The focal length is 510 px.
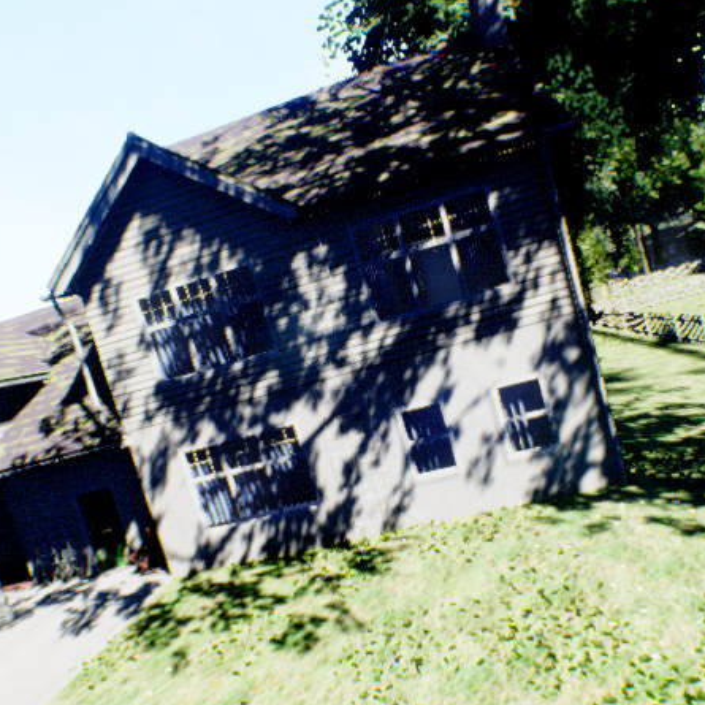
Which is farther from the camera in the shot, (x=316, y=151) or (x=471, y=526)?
(x=316, y=151)

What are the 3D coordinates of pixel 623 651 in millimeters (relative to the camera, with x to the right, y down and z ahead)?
(3101, 3422, 5545)

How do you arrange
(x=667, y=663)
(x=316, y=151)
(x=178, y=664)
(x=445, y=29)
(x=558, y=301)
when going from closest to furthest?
(x=667, y=663), (x=178, y=664), (x=558, y=301), (x=316, y=151), (x=445, y=29)

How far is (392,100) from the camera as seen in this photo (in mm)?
12639

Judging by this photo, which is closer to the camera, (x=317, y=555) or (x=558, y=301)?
(x=558, y=301)

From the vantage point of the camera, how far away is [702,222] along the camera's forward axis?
6696 centimetres

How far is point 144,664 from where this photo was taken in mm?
8453

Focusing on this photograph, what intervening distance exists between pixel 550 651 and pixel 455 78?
12029 millimetres

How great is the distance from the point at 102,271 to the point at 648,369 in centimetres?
1779

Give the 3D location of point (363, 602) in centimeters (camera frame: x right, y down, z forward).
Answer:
(20, 414, 827)

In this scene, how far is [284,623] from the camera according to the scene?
8.39 metres

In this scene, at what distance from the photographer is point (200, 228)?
10.9 m

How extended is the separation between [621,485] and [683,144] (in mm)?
74001

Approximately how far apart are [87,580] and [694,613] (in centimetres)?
1356

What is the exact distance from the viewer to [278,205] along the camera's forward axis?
10.00 meters

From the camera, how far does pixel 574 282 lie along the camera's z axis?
9404 mm

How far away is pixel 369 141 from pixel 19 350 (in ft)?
37.0

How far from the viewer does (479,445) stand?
10.2 m

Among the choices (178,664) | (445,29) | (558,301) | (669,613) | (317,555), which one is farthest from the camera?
(445,29)

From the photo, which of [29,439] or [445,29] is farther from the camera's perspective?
[445,29]

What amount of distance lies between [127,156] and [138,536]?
925 cm

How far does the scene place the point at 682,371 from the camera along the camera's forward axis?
54.2 ft

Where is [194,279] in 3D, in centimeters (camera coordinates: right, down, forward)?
(-335, -154, 1105)
